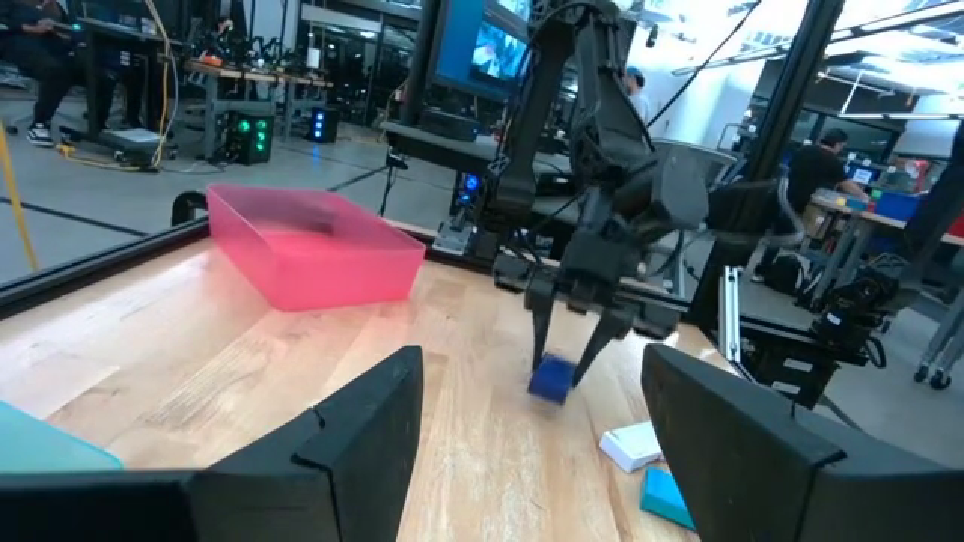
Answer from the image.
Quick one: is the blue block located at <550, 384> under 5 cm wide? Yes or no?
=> Yes.
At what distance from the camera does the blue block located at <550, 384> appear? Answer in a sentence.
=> From where the picture was taken, the blue block located at <550, 384> is about 44.5 cm away.
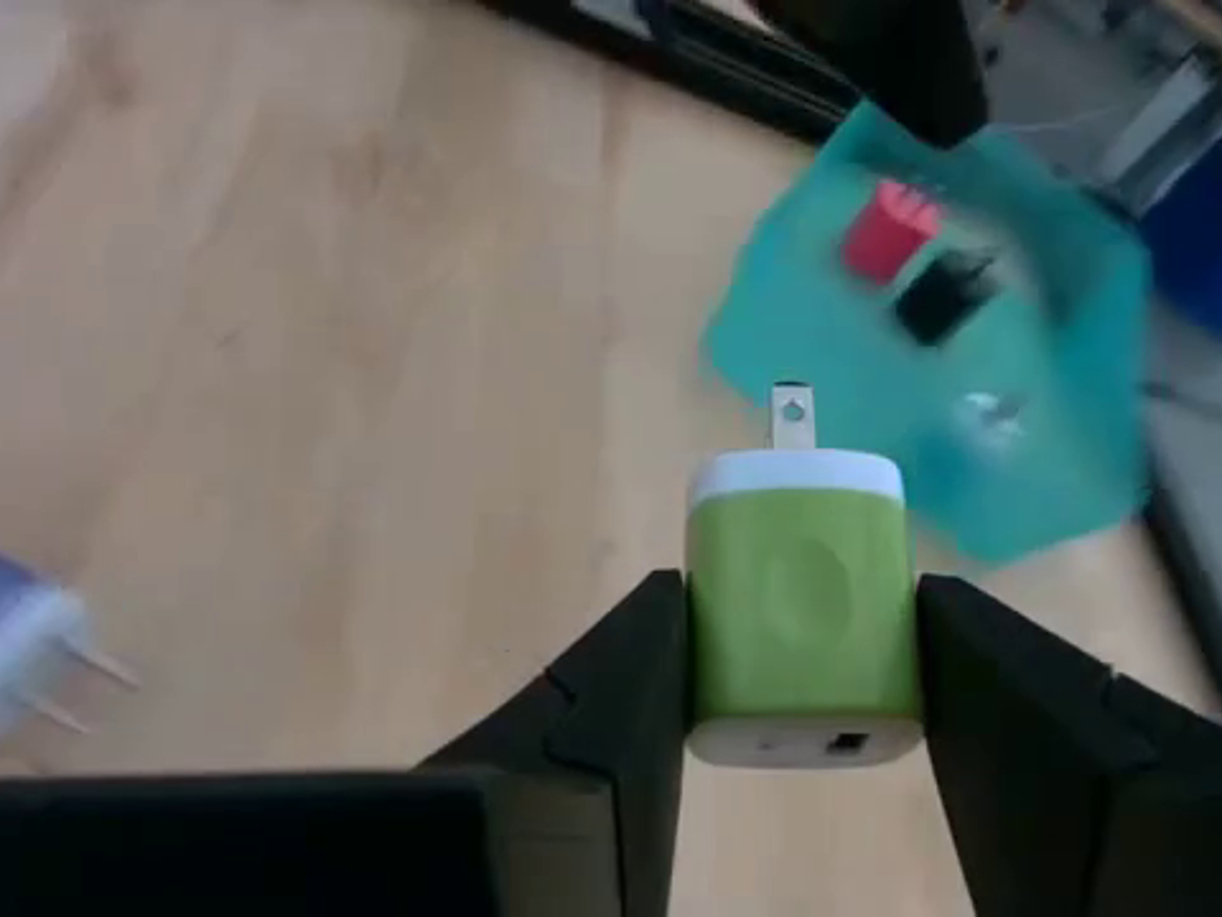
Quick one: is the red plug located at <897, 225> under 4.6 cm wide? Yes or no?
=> Yes.
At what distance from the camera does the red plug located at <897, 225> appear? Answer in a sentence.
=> From where the picture was taken, the red plug located at <897, 225> is about 41.4 cm away.
